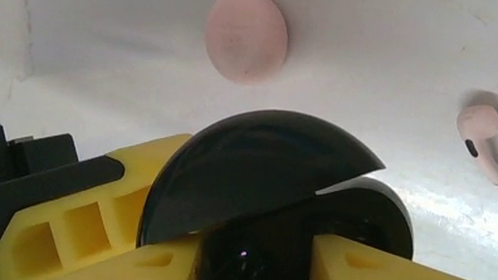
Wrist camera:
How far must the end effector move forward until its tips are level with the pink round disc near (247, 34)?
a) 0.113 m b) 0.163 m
b
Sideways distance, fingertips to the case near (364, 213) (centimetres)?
Right by 1.9 cm.
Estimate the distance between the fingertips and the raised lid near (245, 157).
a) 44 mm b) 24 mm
b
